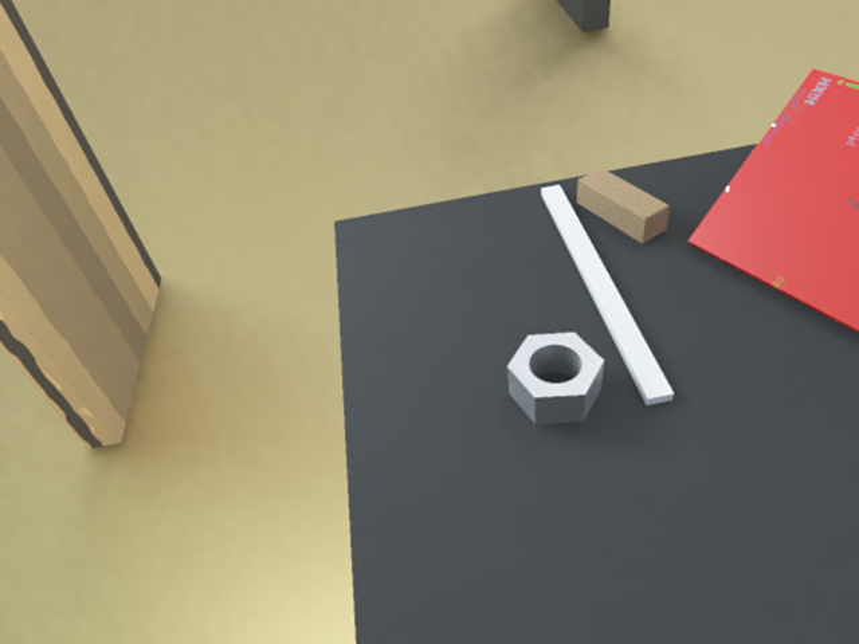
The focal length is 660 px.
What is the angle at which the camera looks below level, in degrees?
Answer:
44°
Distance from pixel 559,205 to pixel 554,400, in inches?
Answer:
6.6in
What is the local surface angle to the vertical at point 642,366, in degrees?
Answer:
89°
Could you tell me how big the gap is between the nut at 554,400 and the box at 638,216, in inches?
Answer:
4.0in
